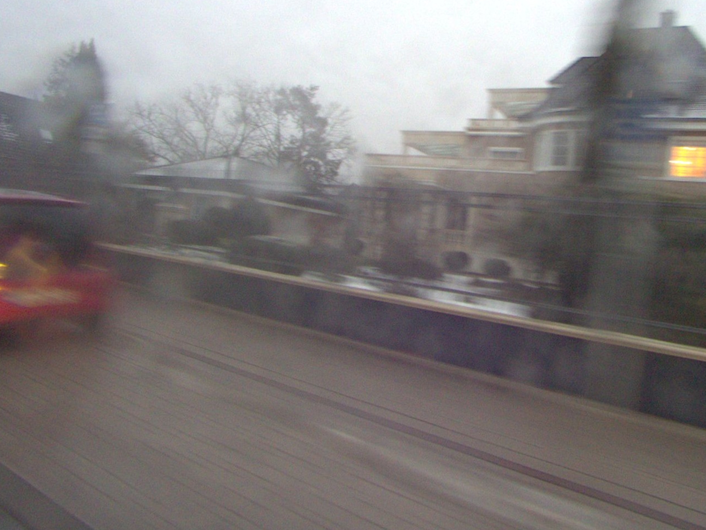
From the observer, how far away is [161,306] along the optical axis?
854 cm

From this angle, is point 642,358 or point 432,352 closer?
point 642,358

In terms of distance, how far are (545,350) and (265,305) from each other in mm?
4371

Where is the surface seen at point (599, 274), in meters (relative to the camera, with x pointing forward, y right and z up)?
(6.42, 3.05, -0.11)

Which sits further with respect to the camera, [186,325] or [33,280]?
[186,325]

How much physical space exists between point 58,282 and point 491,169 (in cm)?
2462

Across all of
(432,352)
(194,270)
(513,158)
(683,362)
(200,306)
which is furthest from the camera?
(513,158)

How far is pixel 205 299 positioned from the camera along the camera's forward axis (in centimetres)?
936

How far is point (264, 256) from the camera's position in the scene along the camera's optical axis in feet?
34.6

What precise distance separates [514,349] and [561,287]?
1262 millimetres

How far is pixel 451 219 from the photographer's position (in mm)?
6609

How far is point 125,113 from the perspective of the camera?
11150 mm

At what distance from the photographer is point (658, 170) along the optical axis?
4.92 m

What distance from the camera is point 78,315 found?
19.0 feet

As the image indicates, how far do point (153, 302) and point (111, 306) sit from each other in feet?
8.71

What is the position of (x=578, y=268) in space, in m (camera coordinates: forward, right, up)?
(6.54, 2.83, -0.04)

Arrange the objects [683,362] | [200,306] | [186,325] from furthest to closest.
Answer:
[200,306], [186,325], [683,362]

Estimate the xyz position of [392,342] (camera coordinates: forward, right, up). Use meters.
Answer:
(6.97, 0.53, -0.95)

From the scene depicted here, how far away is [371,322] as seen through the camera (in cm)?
725

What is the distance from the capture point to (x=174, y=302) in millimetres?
9049

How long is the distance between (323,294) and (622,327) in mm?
4104

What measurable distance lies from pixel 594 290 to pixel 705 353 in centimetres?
154

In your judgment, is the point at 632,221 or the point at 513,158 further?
the point at 513,158
